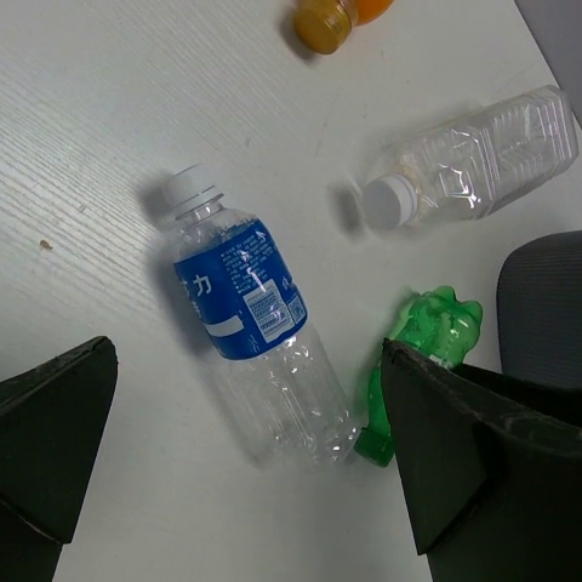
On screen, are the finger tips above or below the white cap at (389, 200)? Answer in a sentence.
The finger tips appear below the white cap at (389, 200) in the photo.
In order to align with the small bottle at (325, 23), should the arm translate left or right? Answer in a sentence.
Horizontally, the small bottle at (325, 23) is offset from the gripper to the right.
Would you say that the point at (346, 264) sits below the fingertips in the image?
No.
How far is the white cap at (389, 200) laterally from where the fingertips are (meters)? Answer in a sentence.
In the left-right direction, the white cap at (389, 200) is displaced from the claw by 0.096 m right.
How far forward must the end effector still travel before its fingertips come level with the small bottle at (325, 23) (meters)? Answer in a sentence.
The forward distance from the fingertips along the tool axis to the small bottle at (325, 23) is 0.270 m.
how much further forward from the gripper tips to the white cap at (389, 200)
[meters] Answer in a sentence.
Along the gripper's pointing direction, the white cap at (389, 200) lies ahead of the fingertips by 0.193 m.
